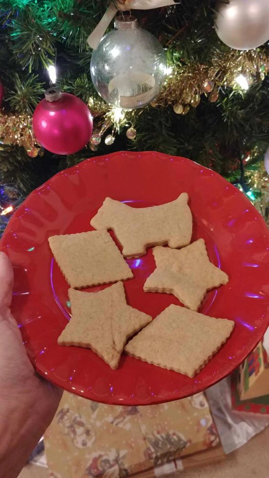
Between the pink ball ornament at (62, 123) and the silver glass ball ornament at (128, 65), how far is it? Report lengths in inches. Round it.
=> approx 4 in
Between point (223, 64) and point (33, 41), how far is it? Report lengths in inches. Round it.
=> approx 8 in
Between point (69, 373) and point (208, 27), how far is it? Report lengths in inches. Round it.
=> approx 14 in
